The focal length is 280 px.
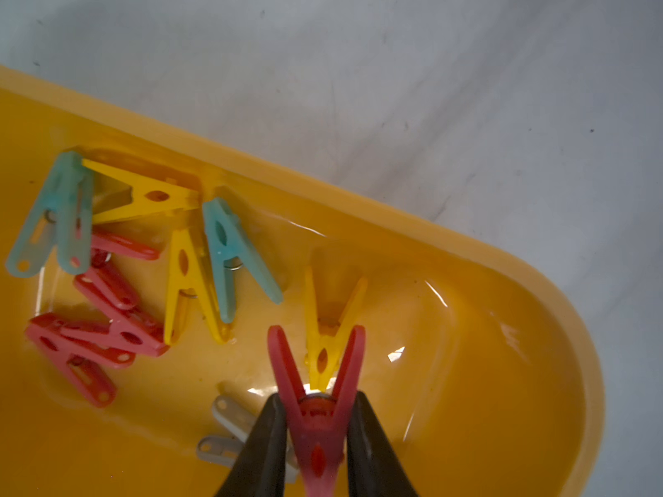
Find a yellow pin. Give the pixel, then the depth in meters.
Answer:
(323, 340), 0.134 meters

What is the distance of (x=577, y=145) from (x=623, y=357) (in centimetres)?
10.2

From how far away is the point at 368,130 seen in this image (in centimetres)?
13.5

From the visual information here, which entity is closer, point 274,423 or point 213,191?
point 274,423

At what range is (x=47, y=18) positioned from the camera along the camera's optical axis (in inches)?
5.16

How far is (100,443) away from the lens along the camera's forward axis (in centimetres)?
14.4

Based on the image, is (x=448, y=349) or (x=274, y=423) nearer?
(x=274, y=423)

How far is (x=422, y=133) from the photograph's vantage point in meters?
0.135

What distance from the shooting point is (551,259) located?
0.464ft

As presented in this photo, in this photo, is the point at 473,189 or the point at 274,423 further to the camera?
the point at 473,189

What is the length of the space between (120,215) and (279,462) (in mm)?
120

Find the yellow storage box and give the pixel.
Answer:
(403, 224)

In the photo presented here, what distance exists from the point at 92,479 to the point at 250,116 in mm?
187

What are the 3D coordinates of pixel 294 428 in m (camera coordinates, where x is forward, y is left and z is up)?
(0.081, 0.011, -0.049)

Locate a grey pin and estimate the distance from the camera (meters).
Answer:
[239,419], 0.147 meters

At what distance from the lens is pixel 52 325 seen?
137 mm

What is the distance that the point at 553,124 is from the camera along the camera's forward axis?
134 mm

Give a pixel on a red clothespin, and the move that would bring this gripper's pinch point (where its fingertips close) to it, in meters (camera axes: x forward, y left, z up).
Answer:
[317,434], offset (-0.015, 0.000, 0.001)

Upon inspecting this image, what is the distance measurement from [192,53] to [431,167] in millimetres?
126

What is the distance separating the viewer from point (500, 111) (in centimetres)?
13.3

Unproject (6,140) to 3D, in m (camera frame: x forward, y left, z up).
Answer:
(0.105, 0.130, 0.041)
